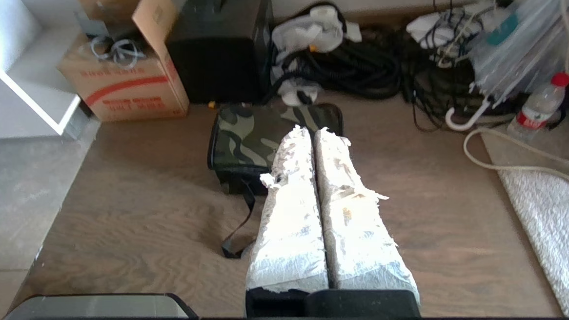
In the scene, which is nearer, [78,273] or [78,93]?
[78,273]

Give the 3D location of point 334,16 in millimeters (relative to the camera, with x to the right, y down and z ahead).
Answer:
(183, -525, 1141)

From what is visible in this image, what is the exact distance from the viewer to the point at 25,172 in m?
0.982

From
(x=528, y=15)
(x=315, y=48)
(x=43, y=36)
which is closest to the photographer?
(x=528, y=15)

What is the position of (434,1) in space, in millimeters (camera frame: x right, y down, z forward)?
(569, -604, 1180)

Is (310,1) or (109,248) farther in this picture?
(310,1)

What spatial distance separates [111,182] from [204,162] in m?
0.283

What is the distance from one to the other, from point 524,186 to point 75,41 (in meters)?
1.335

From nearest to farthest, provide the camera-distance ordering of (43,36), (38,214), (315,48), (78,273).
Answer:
(78,273)
(38,214)
(315,48)
(43,36)

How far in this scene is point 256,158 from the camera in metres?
0.712

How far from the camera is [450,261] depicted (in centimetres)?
70.1

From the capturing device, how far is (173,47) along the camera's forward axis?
88.9 cm

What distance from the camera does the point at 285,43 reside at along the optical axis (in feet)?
3.557

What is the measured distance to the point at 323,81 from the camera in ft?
3.418

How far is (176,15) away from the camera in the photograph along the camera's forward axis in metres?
0.985

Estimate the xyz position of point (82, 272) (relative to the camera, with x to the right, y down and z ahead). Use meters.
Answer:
(-0.499, 0.278, 0.772)

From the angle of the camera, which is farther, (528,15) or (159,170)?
(159,170)

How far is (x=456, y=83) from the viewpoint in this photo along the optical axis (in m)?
1.001

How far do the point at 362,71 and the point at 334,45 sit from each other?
138mm

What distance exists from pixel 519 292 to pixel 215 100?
0.963 m

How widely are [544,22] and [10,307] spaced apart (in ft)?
4.475

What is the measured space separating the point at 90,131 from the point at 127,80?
11.06 inches

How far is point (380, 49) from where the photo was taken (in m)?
1.123
